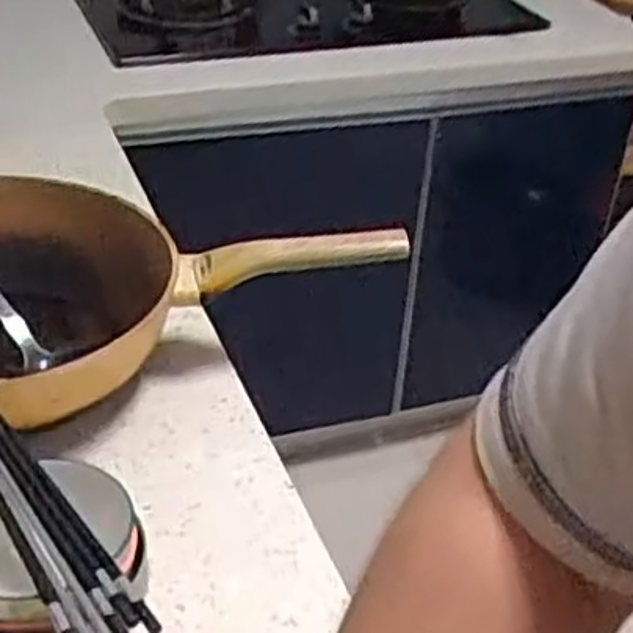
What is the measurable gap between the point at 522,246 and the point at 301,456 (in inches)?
22.39

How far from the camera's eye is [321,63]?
145.8cm

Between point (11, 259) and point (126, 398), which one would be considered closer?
point (126, 398)

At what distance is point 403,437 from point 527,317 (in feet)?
1.121

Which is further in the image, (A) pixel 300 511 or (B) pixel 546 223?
(B) pixel 546 223

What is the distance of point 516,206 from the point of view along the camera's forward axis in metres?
1.771

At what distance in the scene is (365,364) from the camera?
180.2 cm

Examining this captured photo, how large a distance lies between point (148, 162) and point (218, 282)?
622mm

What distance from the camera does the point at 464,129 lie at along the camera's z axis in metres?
1.554

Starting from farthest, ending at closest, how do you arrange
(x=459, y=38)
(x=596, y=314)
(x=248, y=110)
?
(x=459, y=38) > (x=248, y=110) > (x=596, y=314)

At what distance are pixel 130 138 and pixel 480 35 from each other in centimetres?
60.0

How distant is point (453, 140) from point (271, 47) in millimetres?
317

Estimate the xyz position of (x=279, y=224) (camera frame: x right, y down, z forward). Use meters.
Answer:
(-0.059, -0.147, 1.604)

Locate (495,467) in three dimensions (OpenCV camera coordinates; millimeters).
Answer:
(62, 52, 342)

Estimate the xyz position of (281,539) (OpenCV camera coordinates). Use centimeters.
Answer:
(-2.6, 16.2, 71.3)

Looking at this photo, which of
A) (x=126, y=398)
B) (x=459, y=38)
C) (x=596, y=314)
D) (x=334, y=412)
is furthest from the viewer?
(x=334, y=412)

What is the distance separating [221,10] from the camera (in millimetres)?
1559

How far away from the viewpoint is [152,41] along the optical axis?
5.409 ft

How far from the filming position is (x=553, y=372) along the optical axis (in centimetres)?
32.1

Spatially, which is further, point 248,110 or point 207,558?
point 248,110

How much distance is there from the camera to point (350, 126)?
150.7cm

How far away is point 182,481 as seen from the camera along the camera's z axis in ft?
2.479

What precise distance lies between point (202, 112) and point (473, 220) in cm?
56.6
